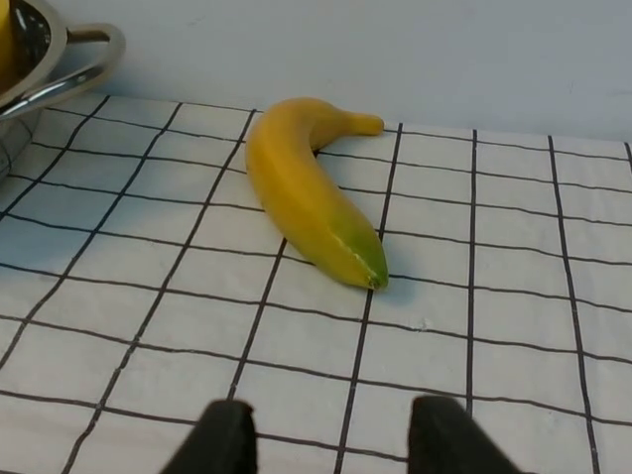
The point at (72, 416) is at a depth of 35.6 centimeters.
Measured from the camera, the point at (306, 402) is 37.2 centimeters away.
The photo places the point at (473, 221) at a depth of 50.1 centimeters.
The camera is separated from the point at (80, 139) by 55.2 centimeters.
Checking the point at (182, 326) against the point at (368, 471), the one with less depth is the point at (368, 471).
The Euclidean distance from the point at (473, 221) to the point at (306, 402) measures 17.6 centimeters.
